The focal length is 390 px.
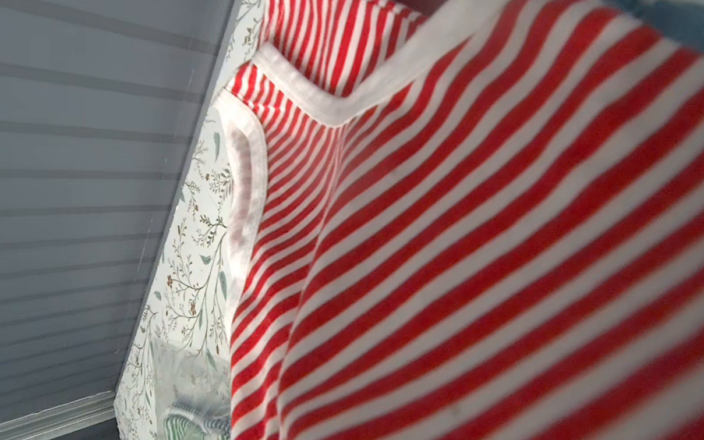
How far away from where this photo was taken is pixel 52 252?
0.469 meters

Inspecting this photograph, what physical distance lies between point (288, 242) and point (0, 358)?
0.675m

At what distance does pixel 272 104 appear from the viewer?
22.7 centimetres

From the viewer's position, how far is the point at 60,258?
0.482 meters

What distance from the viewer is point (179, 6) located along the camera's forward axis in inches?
13.95

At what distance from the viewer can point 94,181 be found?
16.96 inches

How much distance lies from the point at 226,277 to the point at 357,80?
262mm

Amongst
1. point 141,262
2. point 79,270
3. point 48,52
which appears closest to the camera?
point 48,52

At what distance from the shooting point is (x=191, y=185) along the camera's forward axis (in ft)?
1.405

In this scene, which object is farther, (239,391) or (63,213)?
(63,213)

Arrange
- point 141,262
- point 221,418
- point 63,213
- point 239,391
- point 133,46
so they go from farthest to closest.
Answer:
point 141,262
point 63,213
point 221,418
point 133,46
point 239,391

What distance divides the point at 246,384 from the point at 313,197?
87 millimetres

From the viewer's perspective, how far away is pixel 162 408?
0.546 meters

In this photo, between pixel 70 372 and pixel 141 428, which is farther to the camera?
pixel 70 372

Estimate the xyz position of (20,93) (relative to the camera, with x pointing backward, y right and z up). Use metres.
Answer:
(-0.329, -0.298, 0.105)

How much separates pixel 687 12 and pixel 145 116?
430 millimetres

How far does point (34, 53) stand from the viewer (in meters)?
0.315

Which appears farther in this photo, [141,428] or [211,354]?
[141,428]

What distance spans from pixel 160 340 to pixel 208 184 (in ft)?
0.888

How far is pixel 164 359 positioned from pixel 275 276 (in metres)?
0.449

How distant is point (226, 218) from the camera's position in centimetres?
37.8

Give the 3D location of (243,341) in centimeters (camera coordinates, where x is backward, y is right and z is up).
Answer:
(-16.4, -4.8, -5.0)

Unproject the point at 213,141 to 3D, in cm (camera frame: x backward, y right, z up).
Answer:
(-38.6, -14.1, 7.2)
